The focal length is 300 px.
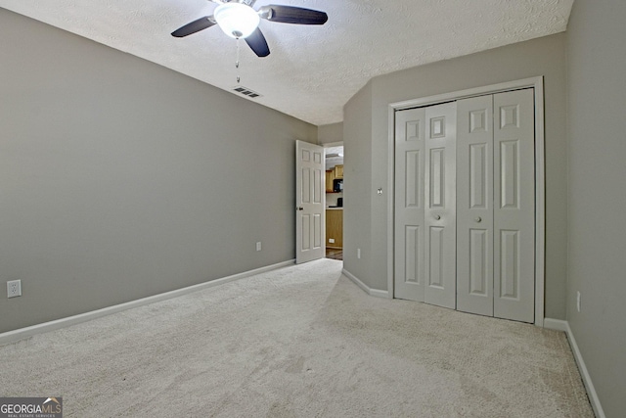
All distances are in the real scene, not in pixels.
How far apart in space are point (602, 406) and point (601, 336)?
0.32 m

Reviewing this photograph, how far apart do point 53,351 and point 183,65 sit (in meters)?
2.80

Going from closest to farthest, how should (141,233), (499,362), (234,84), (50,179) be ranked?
(499,362) < (50,179) < (141,233) < (234,84)

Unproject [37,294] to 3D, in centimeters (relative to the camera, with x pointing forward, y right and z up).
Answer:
(239, -222, -69)

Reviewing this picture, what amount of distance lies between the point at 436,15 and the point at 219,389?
9.66 feet

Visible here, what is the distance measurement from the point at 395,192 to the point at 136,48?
2.94 metres

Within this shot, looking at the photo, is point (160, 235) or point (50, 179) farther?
point (160, 235)

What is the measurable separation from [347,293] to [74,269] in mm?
2689

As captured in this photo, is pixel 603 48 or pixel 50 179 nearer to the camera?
pixel 603 48

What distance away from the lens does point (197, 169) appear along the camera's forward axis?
3572 millimetres

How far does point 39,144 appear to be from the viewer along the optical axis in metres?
2.39

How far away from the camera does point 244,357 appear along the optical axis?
201 cm

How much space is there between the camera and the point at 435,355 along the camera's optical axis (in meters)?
2.02

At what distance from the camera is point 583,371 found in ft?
5.69

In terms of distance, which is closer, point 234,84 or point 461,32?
point 461,32

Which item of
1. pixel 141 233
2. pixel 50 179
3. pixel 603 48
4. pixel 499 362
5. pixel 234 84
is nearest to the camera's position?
pixel 603 48

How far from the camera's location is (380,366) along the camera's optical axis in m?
1.89

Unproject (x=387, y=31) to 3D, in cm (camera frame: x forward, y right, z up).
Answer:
(248, 63, 148)

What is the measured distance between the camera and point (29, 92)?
235 centimetres

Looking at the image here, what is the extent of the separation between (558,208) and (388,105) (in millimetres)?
1847

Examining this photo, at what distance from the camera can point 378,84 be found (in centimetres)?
336

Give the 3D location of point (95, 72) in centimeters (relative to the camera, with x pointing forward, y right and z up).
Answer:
(271, -199, 124)

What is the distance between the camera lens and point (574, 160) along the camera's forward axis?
217cm
